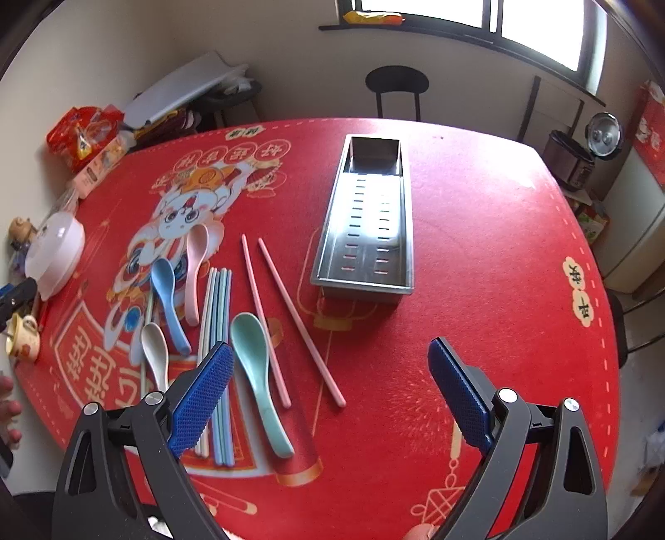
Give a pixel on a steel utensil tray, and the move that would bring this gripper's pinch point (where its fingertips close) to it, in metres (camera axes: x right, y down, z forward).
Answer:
(366, 216), offset (0.049, -0.115, 0.199)

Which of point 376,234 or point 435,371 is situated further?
point 376,234

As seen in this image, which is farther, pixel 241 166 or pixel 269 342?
pixel 241 166

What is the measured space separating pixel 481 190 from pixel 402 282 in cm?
24.3

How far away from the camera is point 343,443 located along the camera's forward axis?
0.195 meters

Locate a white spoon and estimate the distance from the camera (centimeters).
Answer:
(155, 352), 24.2 centimeters

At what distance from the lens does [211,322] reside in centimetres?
26.5

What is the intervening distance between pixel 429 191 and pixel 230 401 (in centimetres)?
37.5

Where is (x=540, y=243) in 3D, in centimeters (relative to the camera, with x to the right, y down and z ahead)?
(31.3, -4.9, 28.0)

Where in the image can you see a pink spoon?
[194, 269]

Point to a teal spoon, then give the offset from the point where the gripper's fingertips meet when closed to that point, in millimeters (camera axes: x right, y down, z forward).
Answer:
(259, 374), offset (-65, 55, 94)

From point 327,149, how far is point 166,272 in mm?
338

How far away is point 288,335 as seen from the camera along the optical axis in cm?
25.5

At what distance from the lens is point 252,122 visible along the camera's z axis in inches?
43.93

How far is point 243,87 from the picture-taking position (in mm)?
812

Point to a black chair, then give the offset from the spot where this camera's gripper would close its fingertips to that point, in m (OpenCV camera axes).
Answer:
[397, 78], offset (0.251, -0.756, 0.576)

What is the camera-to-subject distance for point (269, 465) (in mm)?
186

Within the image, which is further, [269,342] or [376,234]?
[376,234]

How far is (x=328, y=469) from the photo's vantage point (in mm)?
182

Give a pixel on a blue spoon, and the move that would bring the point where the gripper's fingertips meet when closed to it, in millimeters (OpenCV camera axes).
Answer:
[165, 299], offset (-204, -7, 145)

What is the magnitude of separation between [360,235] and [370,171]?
135 millimetres

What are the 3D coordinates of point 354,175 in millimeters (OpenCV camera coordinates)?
(42, -155, 375)

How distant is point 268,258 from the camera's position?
304mm
